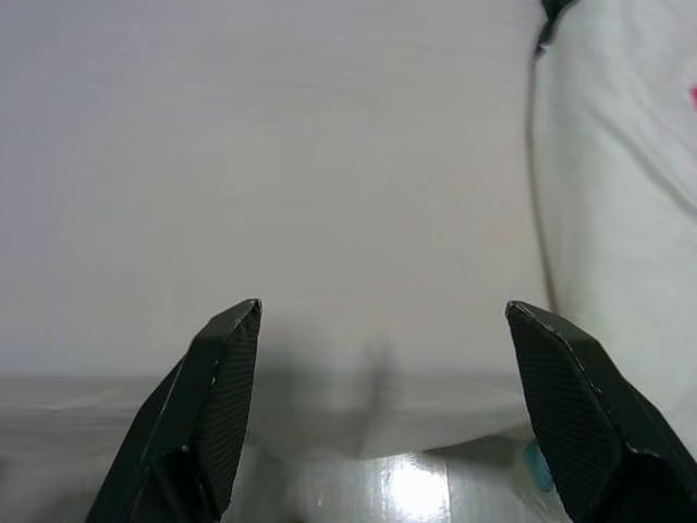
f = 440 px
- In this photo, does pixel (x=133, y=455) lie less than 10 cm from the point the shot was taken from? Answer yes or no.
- Yes.
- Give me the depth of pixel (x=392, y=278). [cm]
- The depth is 32.7 cm.
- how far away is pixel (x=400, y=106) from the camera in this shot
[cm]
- About 41.5 cm.
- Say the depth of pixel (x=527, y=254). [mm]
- Around 334 mm.
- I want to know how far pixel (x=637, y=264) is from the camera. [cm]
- Pixel (x=637, y=264) sits about 30.2 cm away.
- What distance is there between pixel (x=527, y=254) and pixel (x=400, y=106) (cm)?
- I get 18.3 cm.
